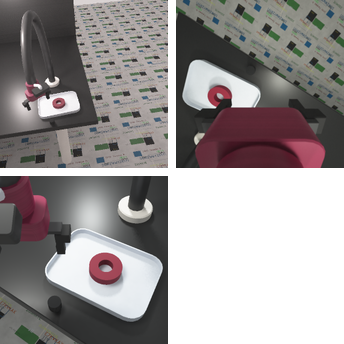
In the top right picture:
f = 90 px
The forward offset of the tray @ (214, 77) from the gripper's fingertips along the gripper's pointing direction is 0.14 m.
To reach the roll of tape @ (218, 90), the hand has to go left.
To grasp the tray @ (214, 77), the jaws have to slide left.
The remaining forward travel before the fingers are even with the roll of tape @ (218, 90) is 0.12 m.
